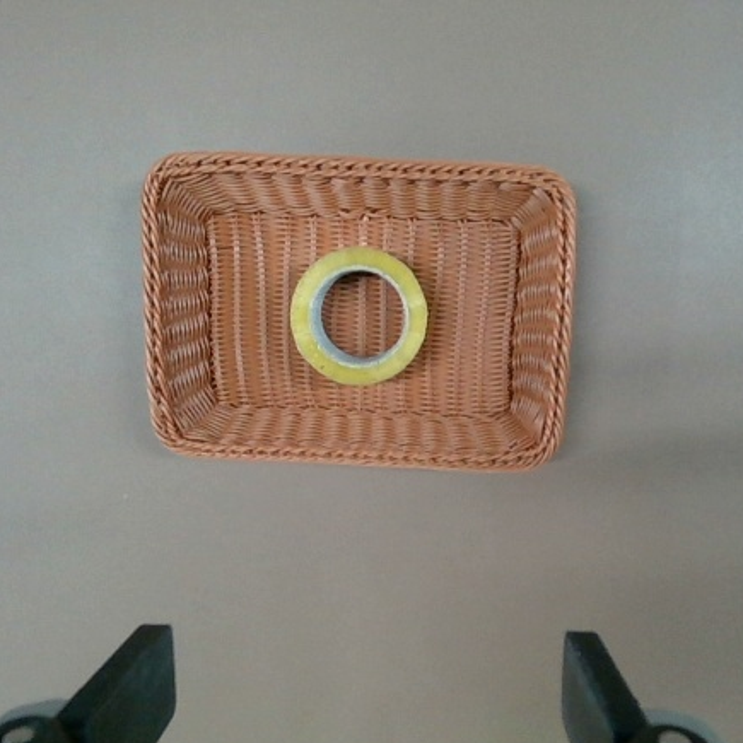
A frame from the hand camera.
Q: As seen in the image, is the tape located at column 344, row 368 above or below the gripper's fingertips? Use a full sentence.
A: The tape located at column 344, row 368 appears above the gripper's fingertips in the image.
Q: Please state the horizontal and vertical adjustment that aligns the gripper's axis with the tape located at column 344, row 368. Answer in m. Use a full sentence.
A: To center the tape located at column 344, row 368 on the tool axis, the gripper moves 0.047 meters to the left and 0.069 meters up.
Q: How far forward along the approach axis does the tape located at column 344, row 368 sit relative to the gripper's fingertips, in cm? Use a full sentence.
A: Projected onto the approach axis, the distance from the fingertips to the tape located at column 344, row 368 comes to 39.9 centimeters.
